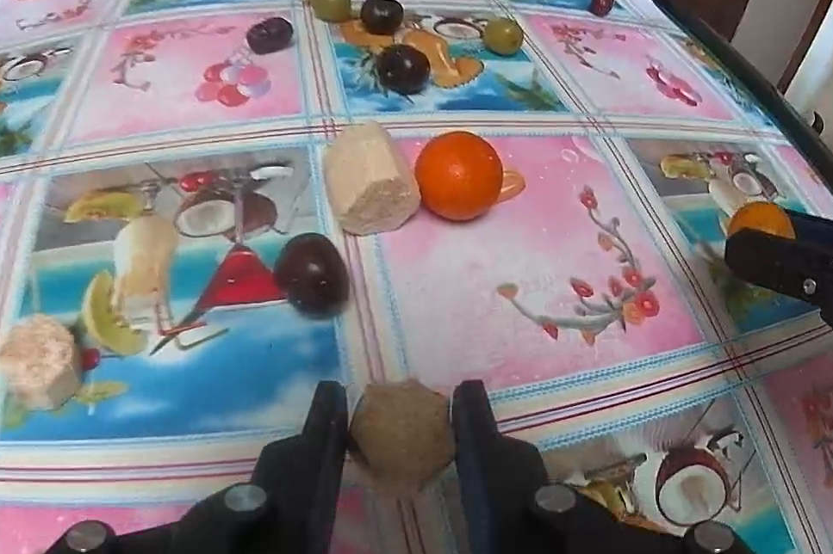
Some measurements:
(1) After a quarter turn clockwise of the image, which of the dark plum or the small tan round fruit at pixel <403, 440> lies closer to the left edge?
Solution: The small tan round fruit
(2) In a camera frame with z pointing forward, is the z-offset from the dark plum to the small red fruit at pixel <601, 2> positive or negative?
Solution: Positive
(3) If the gripper always grabs whichever remaining object is closest to the camera, would it grab the small tan round fruit at pixel <403, 440> earlier than the beige chunk?
Solution: Yes
(4) Which direction, right or left as seen in the image, should the beige chunk be nudged to get it farther from the small red fruit at pixel <601, 2>?
Solution: Left
(5) If someone looked at this image through the back of the sheet, on which side of the small red fruit at pixel <601, 2> would they see the dark plum, left or right?
Solution: Right
